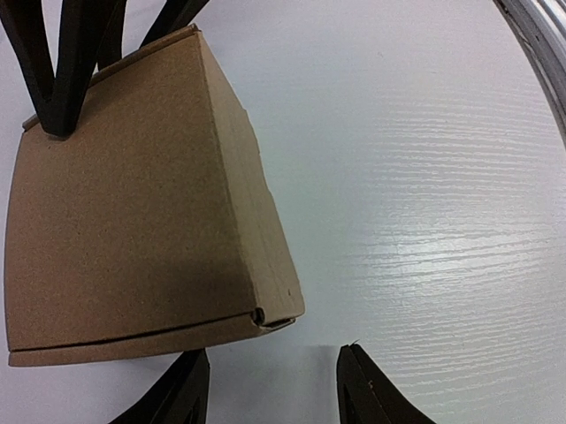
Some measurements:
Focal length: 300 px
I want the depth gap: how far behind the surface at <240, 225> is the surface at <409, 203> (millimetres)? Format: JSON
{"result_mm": 53}
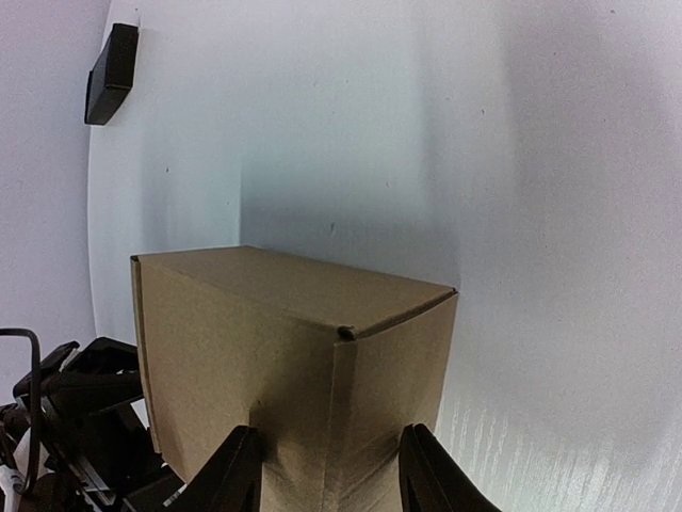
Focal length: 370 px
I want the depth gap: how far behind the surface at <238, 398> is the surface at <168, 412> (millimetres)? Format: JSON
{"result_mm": 36}
